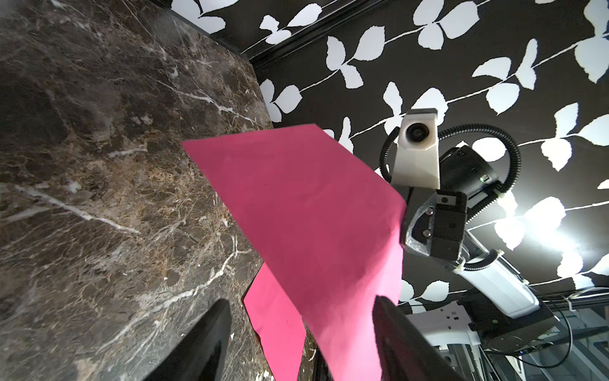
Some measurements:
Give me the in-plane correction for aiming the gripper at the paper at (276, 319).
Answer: left 0.042 m and down 0.294 m
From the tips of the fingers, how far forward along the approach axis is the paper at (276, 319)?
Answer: 0.182 m
